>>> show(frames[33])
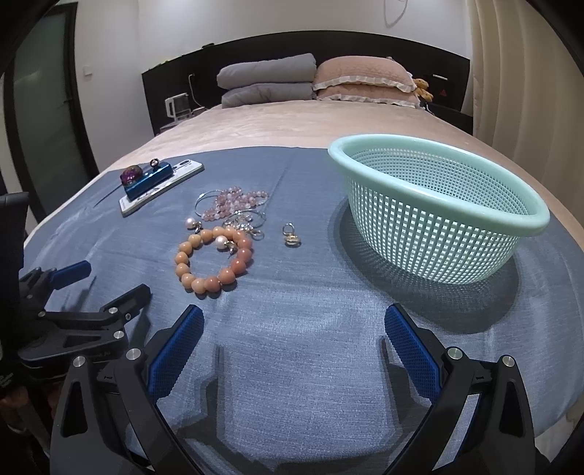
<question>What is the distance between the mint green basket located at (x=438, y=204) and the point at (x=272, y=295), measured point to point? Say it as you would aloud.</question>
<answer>twelve centimetres</answer>
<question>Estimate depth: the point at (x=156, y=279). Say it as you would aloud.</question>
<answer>seventeen centimetres</answer>
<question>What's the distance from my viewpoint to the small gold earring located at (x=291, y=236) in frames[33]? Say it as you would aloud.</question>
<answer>twenty centimetres</answer>
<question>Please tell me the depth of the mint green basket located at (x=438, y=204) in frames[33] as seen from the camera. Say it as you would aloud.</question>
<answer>nine centimetres</answer>
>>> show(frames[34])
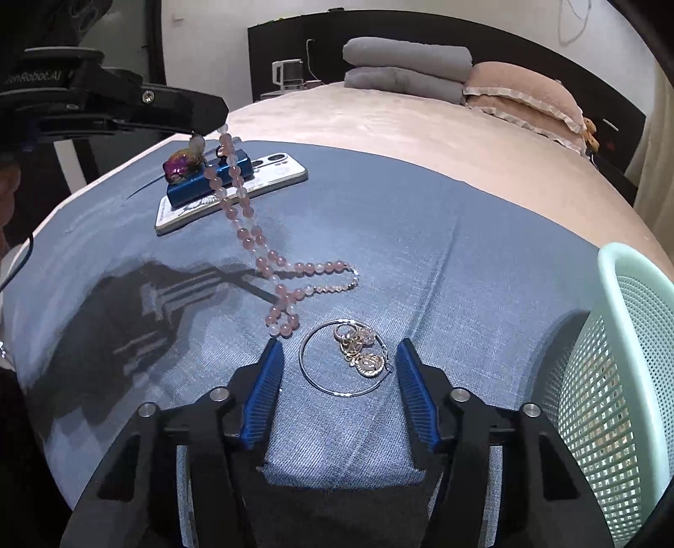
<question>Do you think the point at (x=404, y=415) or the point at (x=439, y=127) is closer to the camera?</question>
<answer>the point at (x=404, y=415)</answer>
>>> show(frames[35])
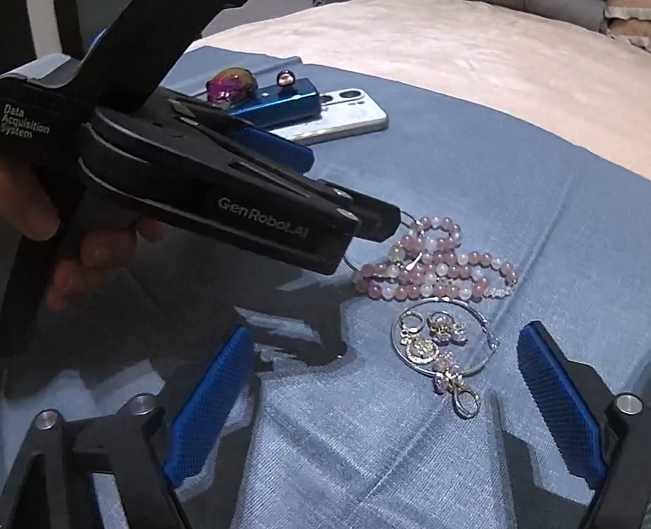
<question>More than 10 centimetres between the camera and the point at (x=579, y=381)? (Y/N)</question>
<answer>N</answer>
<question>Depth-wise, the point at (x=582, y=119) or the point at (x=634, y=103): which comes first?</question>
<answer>the point at (x=582, y=119)</answer>
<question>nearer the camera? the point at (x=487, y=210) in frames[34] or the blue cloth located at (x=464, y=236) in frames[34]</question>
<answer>the blue cloth located at (x=464, y=236) in frames[34]</answer>
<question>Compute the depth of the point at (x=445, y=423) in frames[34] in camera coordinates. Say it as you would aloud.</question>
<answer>six centimetres</answer>
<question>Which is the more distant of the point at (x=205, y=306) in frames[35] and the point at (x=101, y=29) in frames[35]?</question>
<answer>the point at (x=101, y=29) in frames[35]</answer>
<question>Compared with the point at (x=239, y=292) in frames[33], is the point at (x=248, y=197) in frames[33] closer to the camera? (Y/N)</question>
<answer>N</answer>
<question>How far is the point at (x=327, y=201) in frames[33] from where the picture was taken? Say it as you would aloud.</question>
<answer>twenty-four centimetres</answer>
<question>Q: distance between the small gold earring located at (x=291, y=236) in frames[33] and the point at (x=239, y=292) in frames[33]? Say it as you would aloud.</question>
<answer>seven centimetres</answer>
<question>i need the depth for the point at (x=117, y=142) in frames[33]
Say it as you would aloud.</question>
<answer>one hundred thirty-seven centimetres</answer>
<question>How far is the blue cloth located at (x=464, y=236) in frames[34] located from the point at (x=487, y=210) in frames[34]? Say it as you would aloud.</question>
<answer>six centimetres</answer>
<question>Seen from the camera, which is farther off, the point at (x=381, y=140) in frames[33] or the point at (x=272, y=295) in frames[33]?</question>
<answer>the point at (x=381, y=140) in frames[33]</answer>
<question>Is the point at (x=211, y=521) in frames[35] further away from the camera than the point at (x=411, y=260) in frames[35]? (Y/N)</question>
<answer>N</answer>
